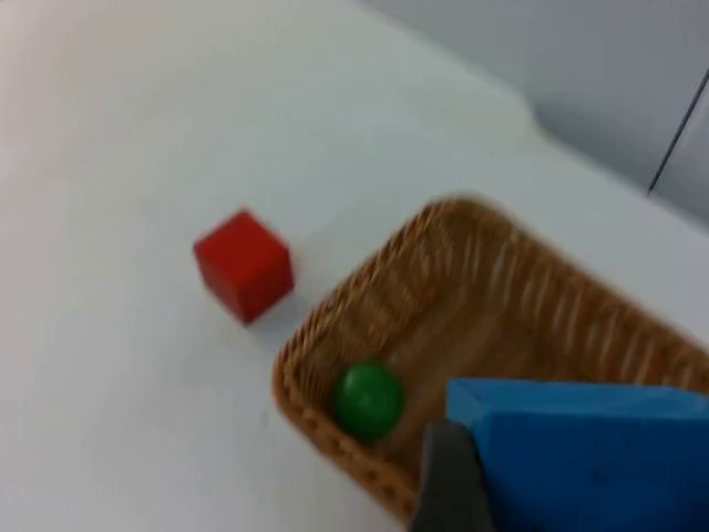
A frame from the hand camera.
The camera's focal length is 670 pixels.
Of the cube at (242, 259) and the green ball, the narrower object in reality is the green ball.
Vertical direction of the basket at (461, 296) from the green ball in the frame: up
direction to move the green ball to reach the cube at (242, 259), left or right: left
